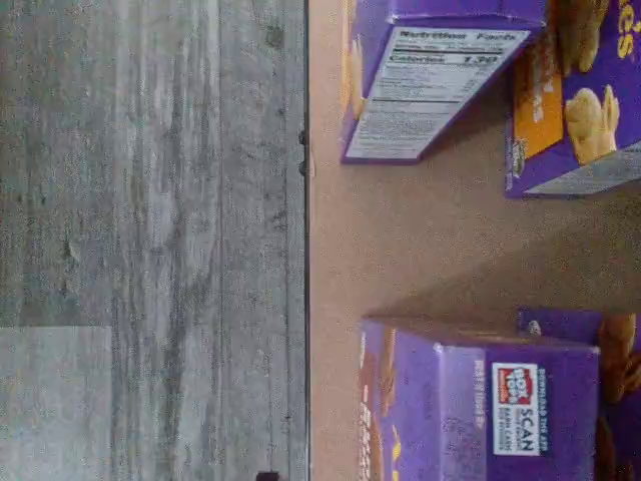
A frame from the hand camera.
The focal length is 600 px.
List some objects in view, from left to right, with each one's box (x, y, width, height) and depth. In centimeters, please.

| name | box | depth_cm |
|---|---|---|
| purple snack box | [342, 0, 204, 164] | 21.1 |
| purple snack box | [359, 319, 240, 162] | 17.1 |
| purple snack box | [506, 0, 135, 197] | 28.4 |
| purple snack box | [518, 308, 123, 171] | 24.9 |

